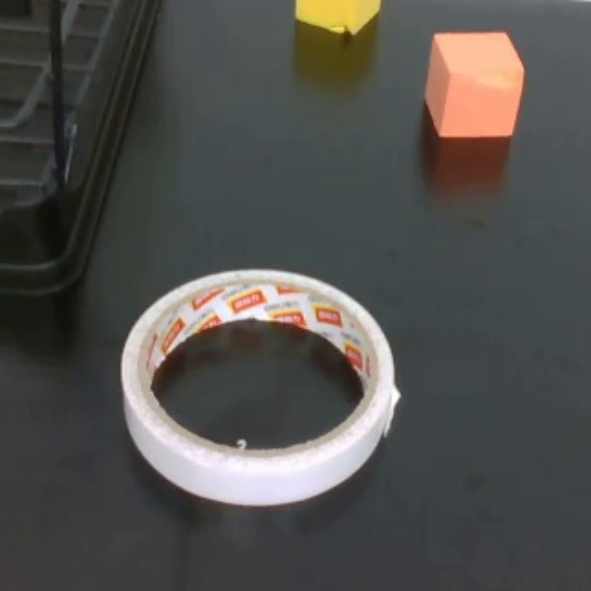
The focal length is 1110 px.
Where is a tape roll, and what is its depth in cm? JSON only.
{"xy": [247, 476], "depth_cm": 35.0}
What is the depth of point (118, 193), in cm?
47.5
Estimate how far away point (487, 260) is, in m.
0.46
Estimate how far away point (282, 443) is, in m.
0.38
